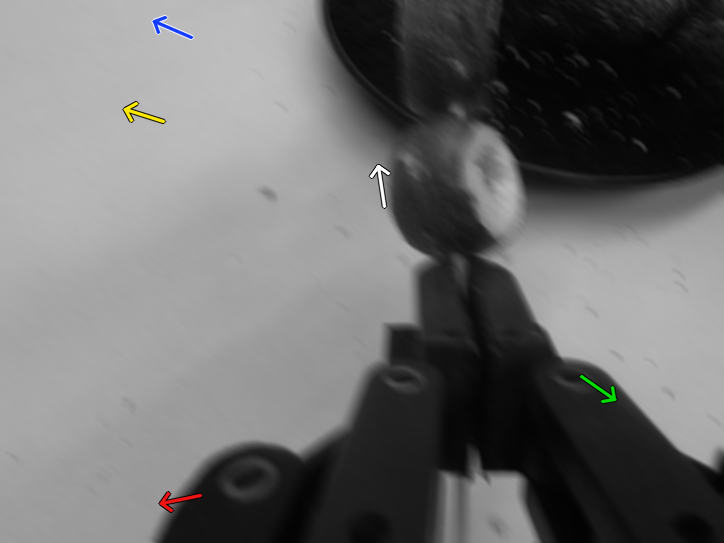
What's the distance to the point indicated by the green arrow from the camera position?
6.3 centimeters
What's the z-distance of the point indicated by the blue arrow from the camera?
23.7 centimeters
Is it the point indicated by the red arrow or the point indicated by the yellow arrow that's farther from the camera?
the point indicated by the yellow arrow
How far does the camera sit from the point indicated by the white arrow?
19.5 centimeters
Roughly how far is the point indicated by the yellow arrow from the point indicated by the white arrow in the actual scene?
10.4 centimeters
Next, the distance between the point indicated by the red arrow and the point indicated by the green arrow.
11.6 centimeters
